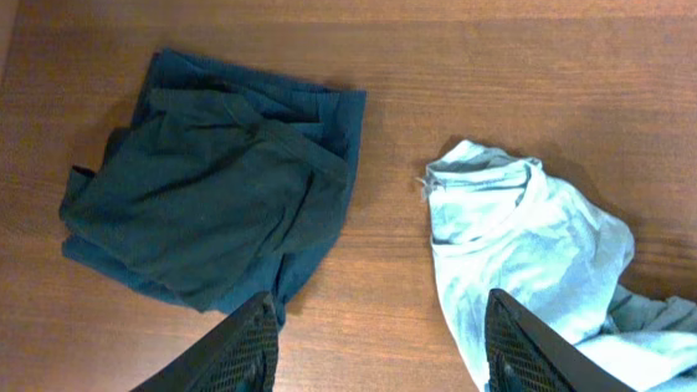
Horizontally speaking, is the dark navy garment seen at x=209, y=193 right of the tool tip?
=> No
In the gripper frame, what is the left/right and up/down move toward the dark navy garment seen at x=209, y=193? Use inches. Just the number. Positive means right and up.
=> [-6.4, -4.5]
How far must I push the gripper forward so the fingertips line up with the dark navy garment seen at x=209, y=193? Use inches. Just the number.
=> 10.1
